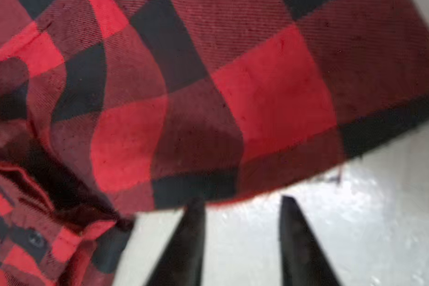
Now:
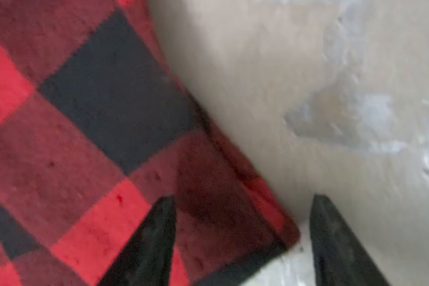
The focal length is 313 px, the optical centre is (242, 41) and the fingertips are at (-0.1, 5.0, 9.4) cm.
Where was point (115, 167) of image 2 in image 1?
[286, 10]
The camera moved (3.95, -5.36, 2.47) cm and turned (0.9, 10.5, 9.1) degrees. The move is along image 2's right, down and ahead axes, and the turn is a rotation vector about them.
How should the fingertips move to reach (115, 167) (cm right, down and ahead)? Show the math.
Same point in image 1: (286, 10)
Lens distortion: small
Corrected for the turn = (286, 10) rotated by (-0.9, -10.5, -9.1) degrees = (224, 13)
Shift in y = 13 - 167 = -154 px
Pixels from centre = 13 - 41 = -28 px
Depth = (focal length × move down - pixels from centre × move ahead) / shift = (313 × (-5.36) - (-28) × 2.47) / (-154) = (-1677.68 - (-69.16)) / (-154) = -1608.52 / (-154) = 10.4 cm
Right of the camera ≈ -4.3 cm
Down from the camera ≈ 3.9 cm
Offset = (right, down, depth) - fingertips = (-4.3, 3.9, 10.4) - (-0.1, 5.0, 9.4) = (-4.2, -1.1, 1.0) cm
Between the fingers? maybe
